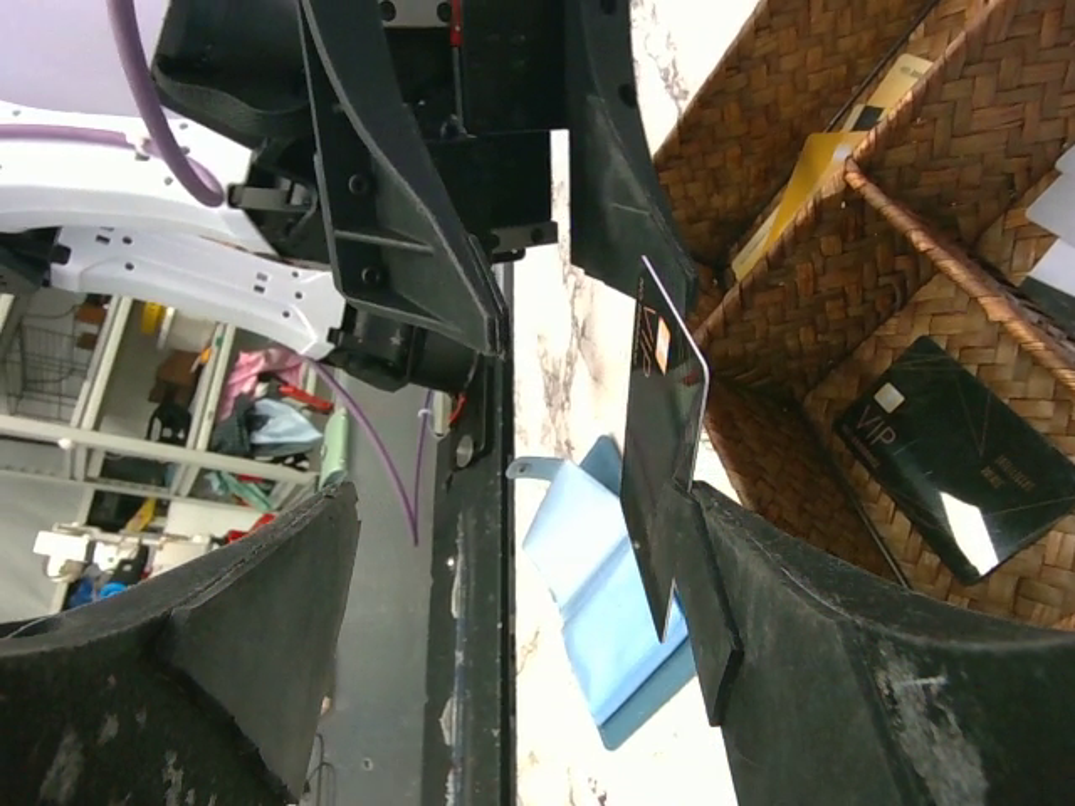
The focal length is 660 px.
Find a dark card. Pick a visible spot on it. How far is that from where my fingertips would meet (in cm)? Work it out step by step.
Where the fingertips would meet: at (517, 494), depth ≈ 14.9 cm
Dark card: at (983, 486), depth ≈ 23.4 cm
Forward = object depth − fingertip depth = 23.4 − 14.9 = 8.5 cm
Right of the fingertips ≈ 16.4 cm
Down from the fingertips ≈ 0.9 cm
Total distance = √(forward² + right² + down²) = √(8.5² + 16.4² + 0.9²) = 18.5 cm
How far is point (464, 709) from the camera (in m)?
0.514
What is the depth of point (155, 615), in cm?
7.6
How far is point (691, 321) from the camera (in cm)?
31.3
